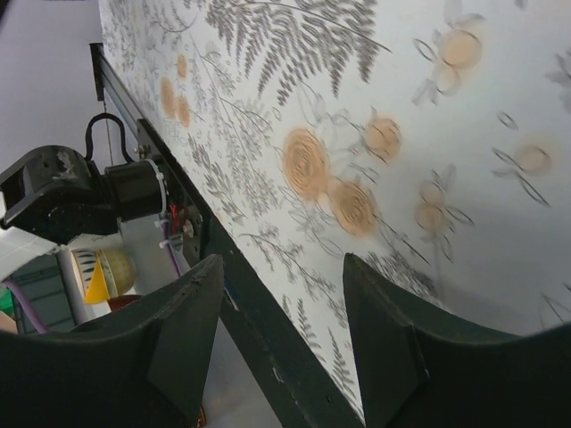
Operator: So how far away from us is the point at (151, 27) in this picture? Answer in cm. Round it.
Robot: 34
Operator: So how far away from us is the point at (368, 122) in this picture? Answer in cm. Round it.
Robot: 15
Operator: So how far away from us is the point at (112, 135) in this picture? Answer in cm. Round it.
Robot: 62
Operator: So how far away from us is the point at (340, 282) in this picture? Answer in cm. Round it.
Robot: 20
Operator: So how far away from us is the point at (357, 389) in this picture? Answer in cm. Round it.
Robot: 21
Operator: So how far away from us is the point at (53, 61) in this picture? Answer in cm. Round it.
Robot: 53
